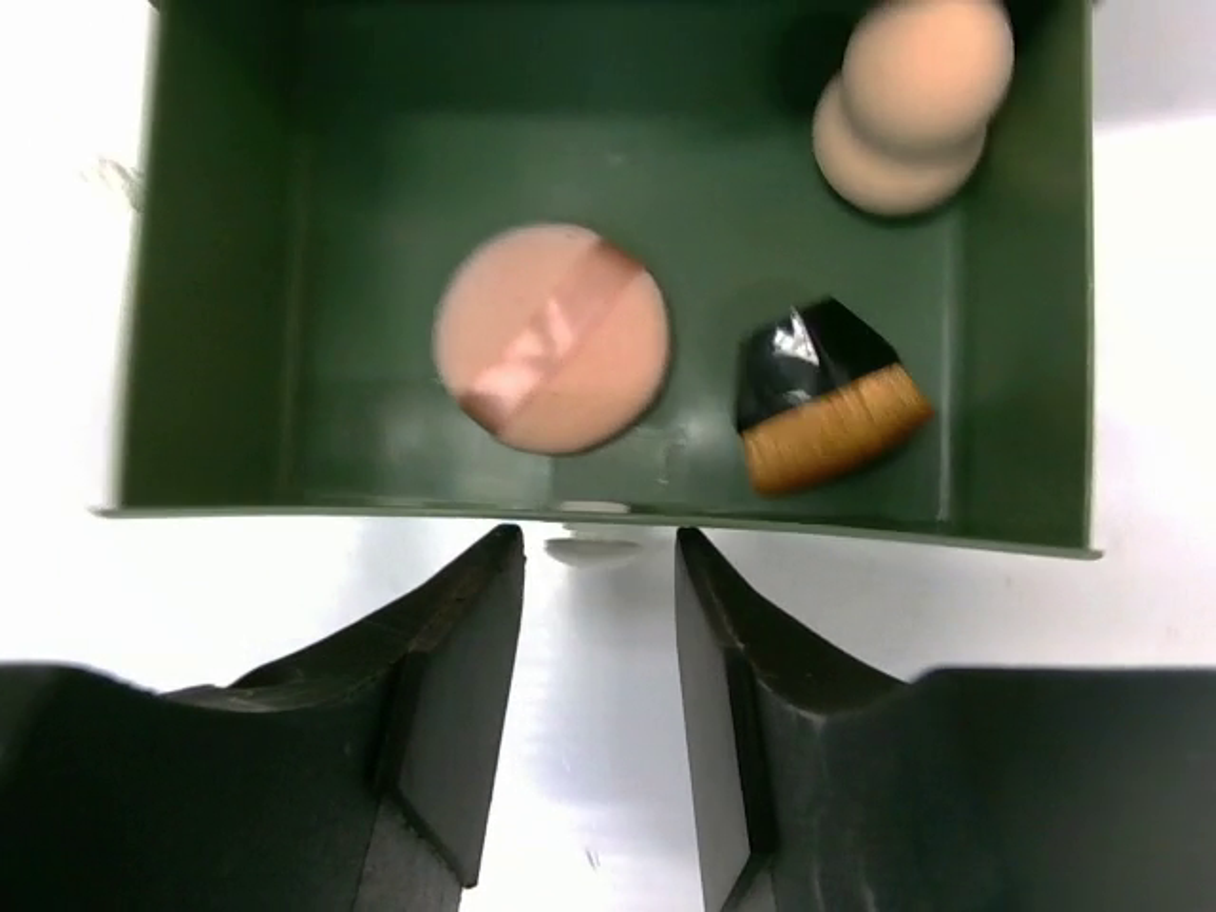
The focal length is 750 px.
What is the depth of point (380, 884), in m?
0.073
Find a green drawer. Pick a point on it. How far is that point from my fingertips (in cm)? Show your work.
Where the fingertips would meet: at (595, 546), depth ≈ 14.9 cm
Green drawer: at (209, 249), depth ≈ 16.8 cm
Forward = object depth - fingertip depth = 16.8 - 14.9 = 1.9 cm
Right of the fingertips ≈ -8.9 cm
Down from the fingertips ≈ -6.5 cm
Total distance = √(forward² + right² + down²) = √(1.9² + (-8.9)² + (-6.5)²) = 11.2 cm
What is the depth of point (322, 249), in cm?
19.7
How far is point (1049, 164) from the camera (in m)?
0.158
